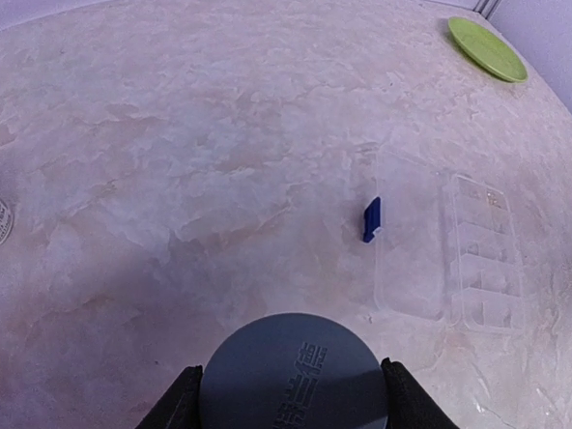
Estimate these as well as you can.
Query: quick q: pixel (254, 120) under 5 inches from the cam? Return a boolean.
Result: false
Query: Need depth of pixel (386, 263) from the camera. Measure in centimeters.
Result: roughly 21.8 centimeters
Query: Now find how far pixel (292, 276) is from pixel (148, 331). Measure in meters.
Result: roughly 0.089 meters
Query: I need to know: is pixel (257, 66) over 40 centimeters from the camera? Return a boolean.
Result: false
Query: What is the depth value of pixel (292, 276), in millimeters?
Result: roughly 201 millimeters
